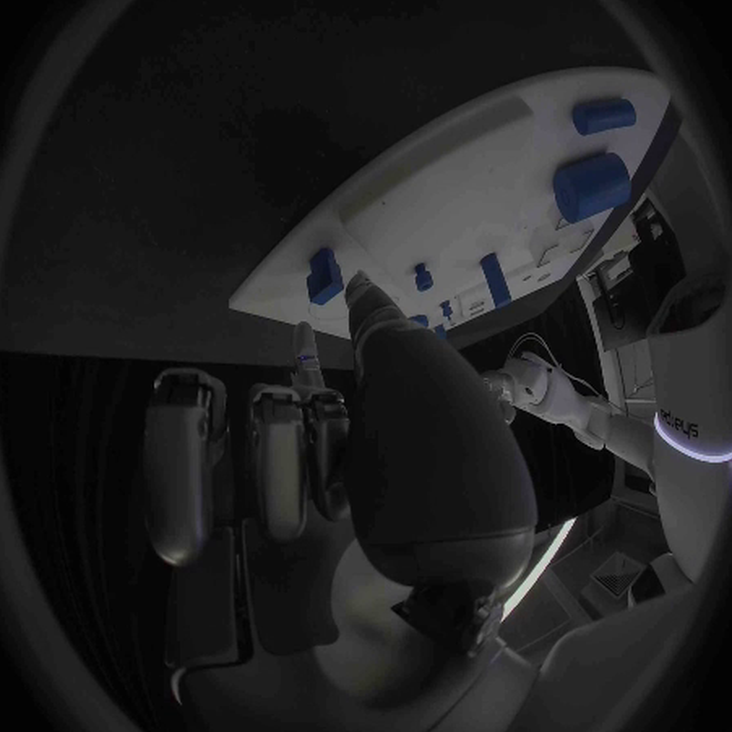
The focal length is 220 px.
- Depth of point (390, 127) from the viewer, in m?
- Its depth is about 0.080 metres.
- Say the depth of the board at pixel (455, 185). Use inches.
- I'd say 3.8 inches.
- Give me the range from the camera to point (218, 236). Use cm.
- 10.3 centimetres, roughly.
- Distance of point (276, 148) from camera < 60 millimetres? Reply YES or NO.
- NO
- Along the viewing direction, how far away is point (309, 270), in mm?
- About 153 millimetres from the camera.
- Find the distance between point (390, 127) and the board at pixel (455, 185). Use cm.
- That's roughly 4.2 centimetres.
